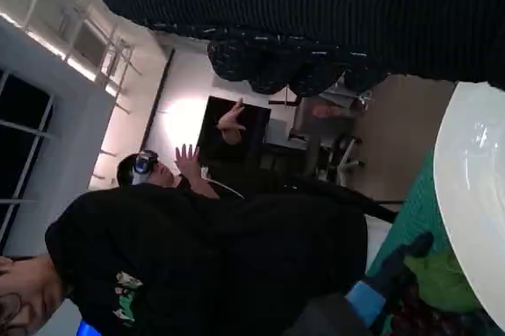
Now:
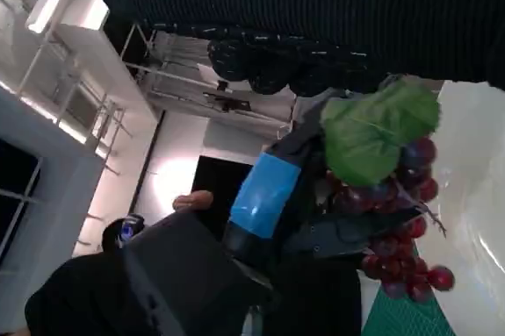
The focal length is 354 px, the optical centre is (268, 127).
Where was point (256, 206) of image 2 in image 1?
moved
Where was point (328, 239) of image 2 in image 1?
moved
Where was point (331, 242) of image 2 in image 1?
moved
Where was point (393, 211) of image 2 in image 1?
moved
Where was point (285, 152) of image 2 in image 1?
moved
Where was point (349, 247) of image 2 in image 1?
moved
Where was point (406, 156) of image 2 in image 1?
moved
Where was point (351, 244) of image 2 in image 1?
moved
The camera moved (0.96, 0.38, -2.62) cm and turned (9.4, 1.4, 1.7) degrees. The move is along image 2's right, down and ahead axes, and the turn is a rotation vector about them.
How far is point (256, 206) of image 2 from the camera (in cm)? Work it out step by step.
Same point in image 1: it moved, so can't triangulate
Estimated depth ~ 18.4 cm
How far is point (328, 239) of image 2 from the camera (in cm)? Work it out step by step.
Same point in image 1: it moved, so can't triangulate
Estimated depth ~ 18.6 cm
